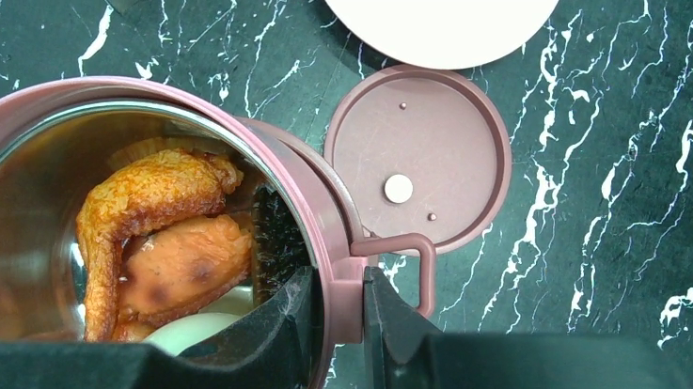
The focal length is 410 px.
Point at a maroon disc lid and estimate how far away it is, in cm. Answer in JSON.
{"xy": [418, 148], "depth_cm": 31.8}
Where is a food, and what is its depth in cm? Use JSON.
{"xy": [169, 188], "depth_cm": 15.4}
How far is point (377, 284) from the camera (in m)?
0.12
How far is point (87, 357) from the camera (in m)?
0.03
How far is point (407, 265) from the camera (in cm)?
32.1
